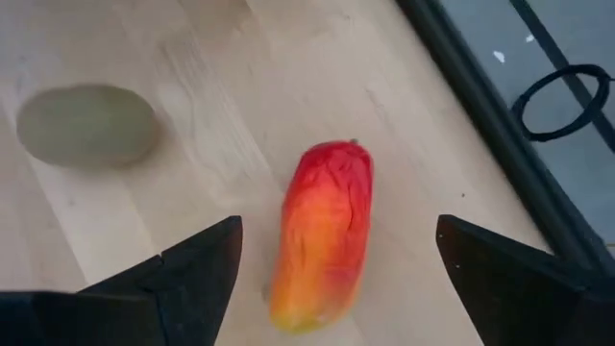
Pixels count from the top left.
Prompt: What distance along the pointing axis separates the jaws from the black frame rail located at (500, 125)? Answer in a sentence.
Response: Depth-wise, along the approach, the black frame rail located at (500, 125) lies in front of the fingers by 13.8 centimetres.

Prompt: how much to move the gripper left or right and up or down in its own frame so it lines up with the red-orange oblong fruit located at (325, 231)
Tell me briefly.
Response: Move 0.2 centimetres to the left and 3.3 centimetres down.

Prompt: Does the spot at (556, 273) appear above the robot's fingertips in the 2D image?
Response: No.

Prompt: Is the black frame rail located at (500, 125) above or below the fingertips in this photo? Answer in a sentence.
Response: The black frame rail located at (500, 125) appears above the fingertips in the photo.

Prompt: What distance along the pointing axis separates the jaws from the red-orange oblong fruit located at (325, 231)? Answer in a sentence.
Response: Depth-wise, along the approach, the red-orange oblong fruit located at (325, 231) lies in front of the fingers by 5.2 centimetres.

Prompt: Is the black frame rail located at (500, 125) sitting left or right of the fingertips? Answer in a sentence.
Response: To grasp the black frame rail located at (500, 125), the jaws have to slide right.

